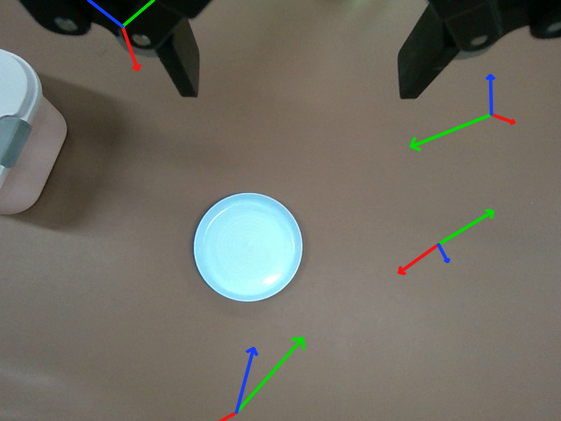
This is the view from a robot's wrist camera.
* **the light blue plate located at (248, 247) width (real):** 18.7 centimetres
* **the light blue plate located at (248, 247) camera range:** 59.5 centimetres
